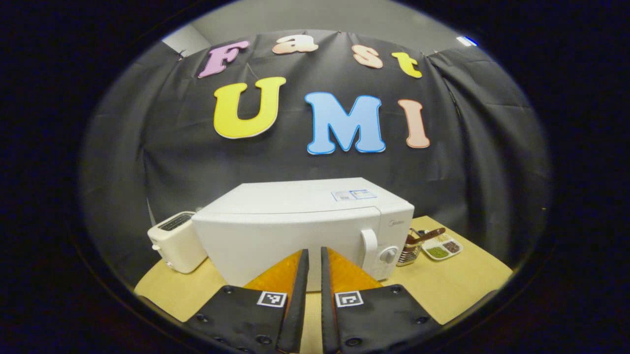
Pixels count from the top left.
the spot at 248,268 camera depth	26 cm
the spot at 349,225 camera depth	25 cm
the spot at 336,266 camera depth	11 cm
